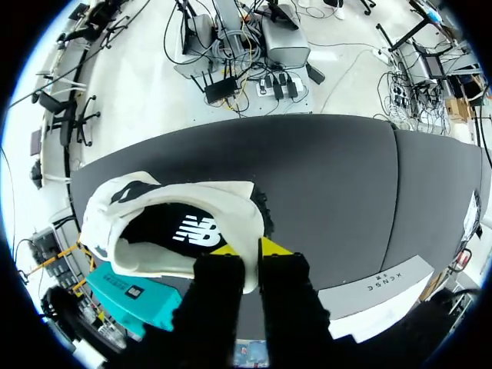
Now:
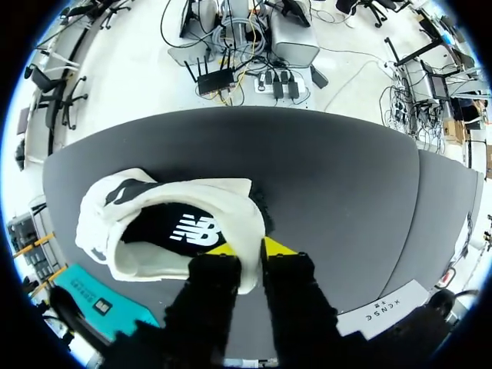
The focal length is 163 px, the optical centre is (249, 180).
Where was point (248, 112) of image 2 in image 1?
[244, 123]
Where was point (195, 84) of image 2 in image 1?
[203, 94]
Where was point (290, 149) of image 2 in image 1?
[275, 145]
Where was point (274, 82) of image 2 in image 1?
[273, 85]
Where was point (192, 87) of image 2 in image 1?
[201, 97]
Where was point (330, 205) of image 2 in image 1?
[311, 182]
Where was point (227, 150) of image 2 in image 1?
[233, 150]
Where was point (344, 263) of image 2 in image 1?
[333, 230]
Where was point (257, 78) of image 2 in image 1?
[258, 82]
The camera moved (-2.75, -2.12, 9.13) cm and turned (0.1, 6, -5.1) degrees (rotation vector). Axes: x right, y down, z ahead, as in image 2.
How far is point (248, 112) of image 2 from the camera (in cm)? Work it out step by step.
In image 1: (244, 123)
Lens distortion: small
Without the rotation = (244, 123) rotated by (-0.1, -6, 5.1) degrees = (232, 122)
Shift in x = 232 - 248 = -16 px
Pixels from centre = 232 - 249 = -17 px
Depth = (focal length * move right - pixels from centre * move ahead) / shift = (163 * (-2.75) - (-17) * 9.13) / (-16) = (-448.25 - (-155.21)) / (-16) = -293.04 / (-16) = 18.3 cm
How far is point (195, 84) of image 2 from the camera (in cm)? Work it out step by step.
In image 1: (203, 94)
Lens distortion: too large to triangulate
Estimated depth ≈ 77.8 cm
